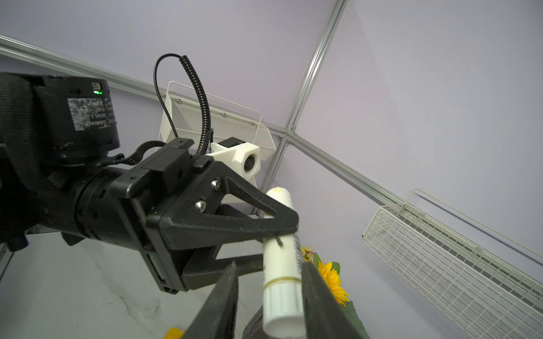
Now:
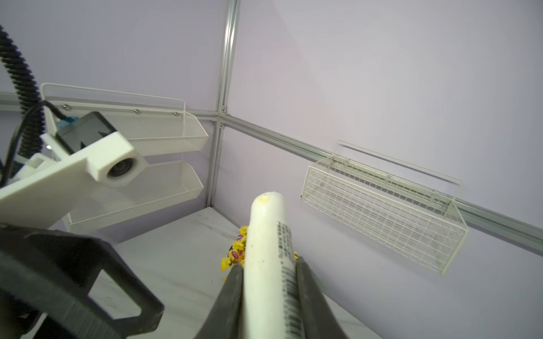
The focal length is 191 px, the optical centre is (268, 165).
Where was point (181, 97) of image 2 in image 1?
[260, 110]
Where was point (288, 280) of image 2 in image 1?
moved
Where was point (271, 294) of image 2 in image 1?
moved
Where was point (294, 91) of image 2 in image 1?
[372, 126]
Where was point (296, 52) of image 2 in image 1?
[383, 89]
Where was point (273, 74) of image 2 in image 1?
[352, 106]
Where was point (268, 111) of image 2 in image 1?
[338, 140]
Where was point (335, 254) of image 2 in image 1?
[382, 315]
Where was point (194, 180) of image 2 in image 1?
hidden
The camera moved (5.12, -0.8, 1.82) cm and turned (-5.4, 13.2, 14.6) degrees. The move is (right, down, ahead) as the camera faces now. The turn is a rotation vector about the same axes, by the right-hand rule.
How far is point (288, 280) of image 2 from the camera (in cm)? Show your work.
Match in image 1: it moved, so can't triangulate
Estimated depth ≈ 7.8 cm
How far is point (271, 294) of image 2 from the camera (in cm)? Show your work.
Match in image 1: it moved, so can't triangulate
Estimated depth ≈ 7.1 cm
